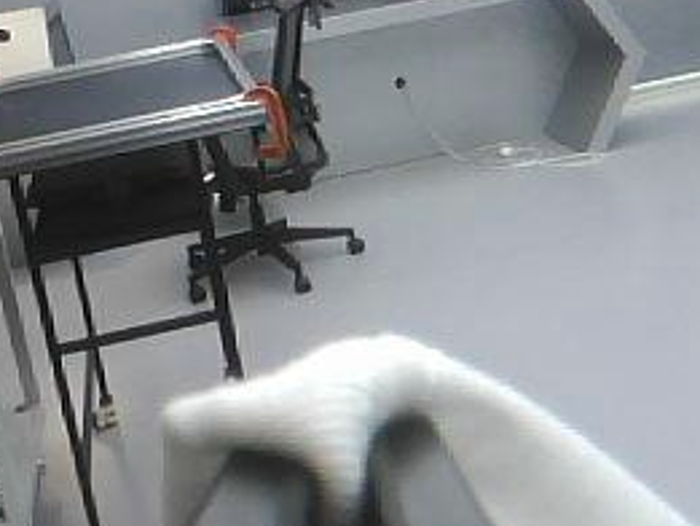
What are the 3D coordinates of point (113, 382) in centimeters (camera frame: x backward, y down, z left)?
(-424.2, 37.6, 74.8)

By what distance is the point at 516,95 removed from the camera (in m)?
5.355

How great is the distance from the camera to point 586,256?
430.3 centimetres

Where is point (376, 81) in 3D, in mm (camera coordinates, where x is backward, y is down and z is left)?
(-5236, -723, -107)

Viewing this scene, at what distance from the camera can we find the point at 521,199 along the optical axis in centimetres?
494.1

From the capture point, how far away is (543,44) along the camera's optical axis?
208.30 inches

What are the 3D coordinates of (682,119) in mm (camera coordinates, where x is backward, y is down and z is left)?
(-5530, -602, -1388)

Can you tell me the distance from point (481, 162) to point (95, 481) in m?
2.432

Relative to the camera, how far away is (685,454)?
9.951ft

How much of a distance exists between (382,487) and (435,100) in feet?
17.259

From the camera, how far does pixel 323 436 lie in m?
0.108

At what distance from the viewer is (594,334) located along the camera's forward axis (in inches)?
147.47

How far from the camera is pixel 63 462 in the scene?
3.800 meters

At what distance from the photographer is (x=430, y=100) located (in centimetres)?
530.4
